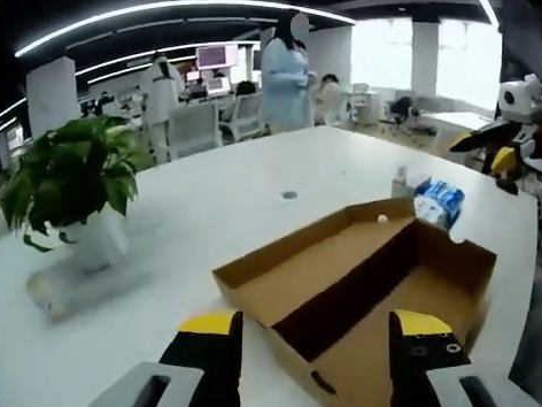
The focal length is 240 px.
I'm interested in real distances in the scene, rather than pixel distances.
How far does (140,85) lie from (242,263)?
272.0cm

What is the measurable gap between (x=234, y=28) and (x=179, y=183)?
6.468 metres

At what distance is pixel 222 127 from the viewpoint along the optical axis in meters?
2.760

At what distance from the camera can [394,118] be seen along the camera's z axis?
4.080 metres

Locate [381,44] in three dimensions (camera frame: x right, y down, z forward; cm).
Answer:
(225.9, -354.9, 411.6)

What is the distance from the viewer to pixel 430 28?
10.310 ft

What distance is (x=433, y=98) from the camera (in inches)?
143.26

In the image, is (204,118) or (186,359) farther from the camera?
(204,118)

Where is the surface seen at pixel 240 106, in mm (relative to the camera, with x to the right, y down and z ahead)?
(-371, -1094, 2612)

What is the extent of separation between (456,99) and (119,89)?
774.9cm

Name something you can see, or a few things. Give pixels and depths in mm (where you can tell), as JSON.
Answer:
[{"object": "potted green plant", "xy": [76, 191]}, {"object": "open brown cardboard shoe box", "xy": [363, 289], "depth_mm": 299}, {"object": "white table", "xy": [196, 220], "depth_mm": 560}]

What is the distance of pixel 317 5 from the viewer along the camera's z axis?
158.44 inches

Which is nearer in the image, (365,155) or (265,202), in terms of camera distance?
(265,202)

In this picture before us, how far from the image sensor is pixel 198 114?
2.020 m

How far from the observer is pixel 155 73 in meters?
2.172

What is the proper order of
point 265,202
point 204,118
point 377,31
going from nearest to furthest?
point 265,202 → point 204,118 → point 377,31

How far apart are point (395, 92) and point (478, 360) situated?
17.117 ft

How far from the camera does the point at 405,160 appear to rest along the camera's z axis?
81.8 cm
